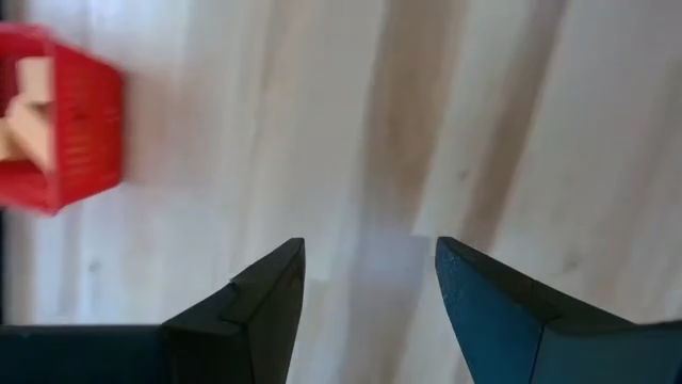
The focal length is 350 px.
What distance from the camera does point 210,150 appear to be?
0.24 m

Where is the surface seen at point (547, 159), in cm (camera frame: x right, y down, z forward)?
(10.5, -1.8, 17.6)

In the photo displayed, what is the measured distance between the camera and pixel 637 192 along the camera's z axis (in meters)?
0.17

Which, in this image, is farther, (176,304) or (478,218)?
(176,304)

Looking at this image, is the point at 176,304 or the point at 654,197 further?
the point at 176,304

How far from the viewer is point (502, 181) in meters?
0.18

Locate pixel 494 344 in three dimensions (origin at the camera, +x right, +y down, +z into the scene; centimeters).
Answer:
(3.2, 3.2, 7.3)

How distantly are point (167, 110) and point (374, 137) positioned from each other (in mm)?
152

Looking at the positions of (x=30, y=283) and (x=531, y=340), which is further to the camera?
(x=30, y=283)

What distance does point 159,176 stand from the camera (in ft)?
0.83

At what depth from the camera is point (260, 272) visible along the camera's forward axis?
0.261ft

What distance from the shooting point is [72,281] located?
0.30 meters

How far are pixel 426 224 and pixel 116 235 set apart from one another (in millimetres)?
243

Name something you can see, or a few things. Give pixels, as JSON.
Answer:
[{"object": "red mesh bin", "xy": [59, 117]}]

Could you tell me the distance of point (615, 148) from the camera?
0.17 meters

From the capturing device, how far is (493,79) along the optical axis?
0.587 ft

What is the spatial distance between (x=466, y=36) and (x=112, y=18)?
0.25 meters

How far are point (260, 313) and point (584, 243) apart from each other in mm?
178
